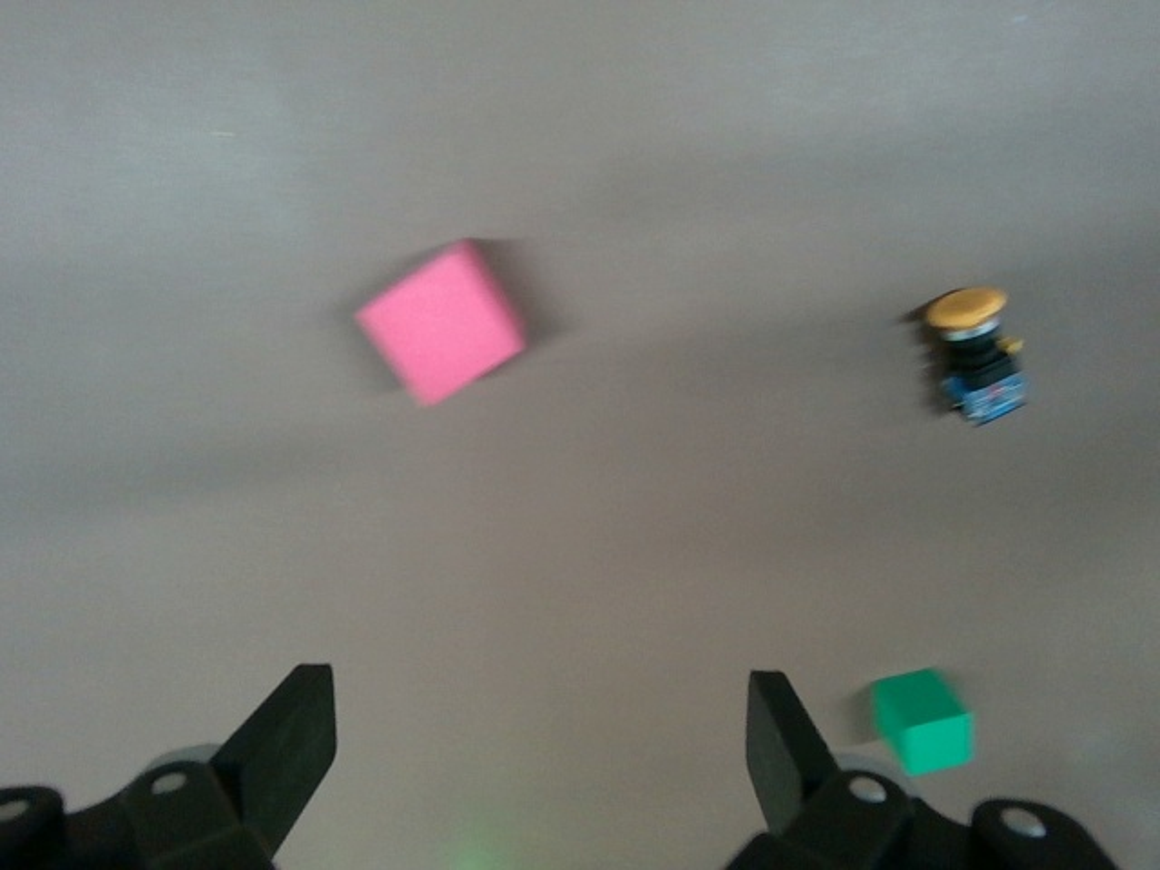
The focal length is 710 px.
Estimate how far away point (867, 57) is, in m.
0.381
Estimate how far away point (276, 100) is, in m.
0.365
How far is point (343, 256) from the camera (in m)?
0.397
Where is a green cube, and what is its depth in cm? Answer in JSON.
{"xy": [925, 724], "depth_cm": 50.5}
